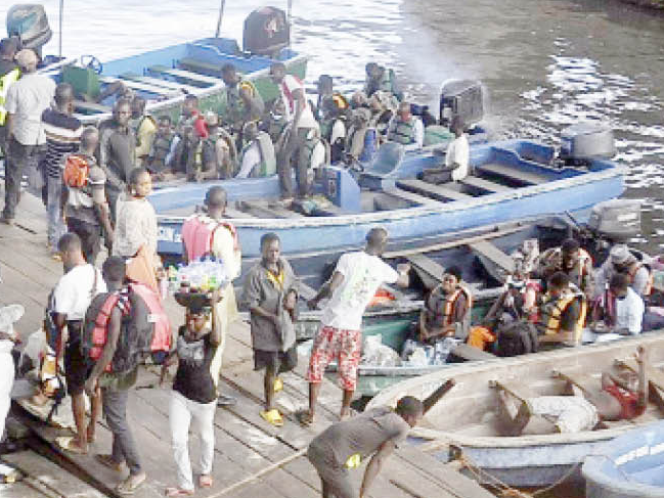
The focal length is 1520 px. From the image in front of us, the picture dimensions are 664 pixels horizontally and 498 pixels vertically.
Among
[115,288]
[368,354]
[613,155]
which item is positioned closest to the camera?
[115,288]

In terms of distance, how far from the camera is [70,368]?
35.0ft

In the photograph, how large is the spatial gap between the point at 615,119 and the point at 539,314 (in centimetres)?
1437

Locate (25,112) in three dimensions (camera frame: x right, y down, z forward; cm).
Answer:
(-292, -129, 1439)

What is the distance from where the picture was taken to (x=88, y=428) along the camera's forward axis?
36.5 feet

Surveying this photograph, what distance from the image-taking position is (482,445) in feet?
42.8

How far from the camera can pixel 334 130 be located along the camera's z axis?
1941cm

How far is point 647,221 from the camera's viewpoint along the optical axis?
23.7 meters

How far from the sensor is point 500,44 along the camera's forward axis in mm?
34144

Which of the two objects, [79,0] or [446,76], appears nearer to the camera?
[446,76]

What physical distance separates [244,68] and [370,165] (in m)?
3.88

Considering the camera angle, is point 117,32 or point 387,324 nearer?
point 387,324

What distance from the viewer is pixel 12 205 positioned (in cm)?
1512

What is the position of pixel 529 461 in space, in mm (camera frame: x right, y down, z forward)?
(1727, 1863, 13346)

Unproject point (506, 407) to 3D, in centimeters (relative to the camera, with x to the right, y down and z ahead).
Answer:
(162, 147, 1413)

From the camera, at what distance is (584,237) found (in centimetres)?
1844

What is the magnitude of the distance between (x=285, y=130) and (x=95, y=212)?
4.96 meters

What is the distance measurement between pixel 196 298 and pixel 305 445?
206 cm

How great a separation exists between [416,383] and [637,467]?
6.79ft

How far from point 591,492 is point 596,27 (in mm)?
24413

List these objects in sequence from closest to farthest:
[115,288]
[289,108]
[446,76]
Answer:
[115,288], [289,108], [446,76]

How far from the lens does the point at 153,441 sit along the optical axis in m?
11.5

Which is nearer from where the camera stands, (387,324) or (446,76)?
(387,324)
